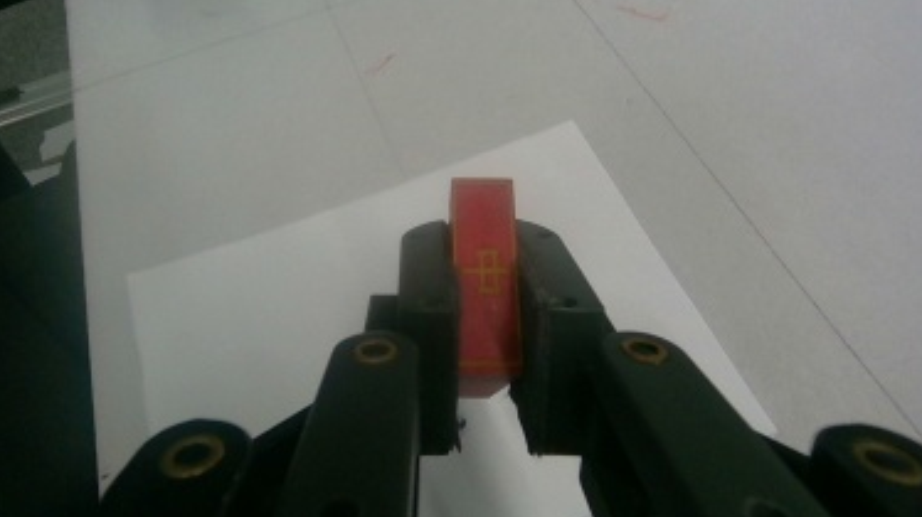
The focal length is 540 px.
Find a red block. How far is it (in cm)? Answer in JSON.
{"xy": [486, 284], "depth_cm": 9.0}
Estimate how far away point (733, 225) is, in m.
0.162
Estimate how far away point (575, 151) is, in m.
0.174
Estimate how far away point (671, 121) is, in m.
0.182
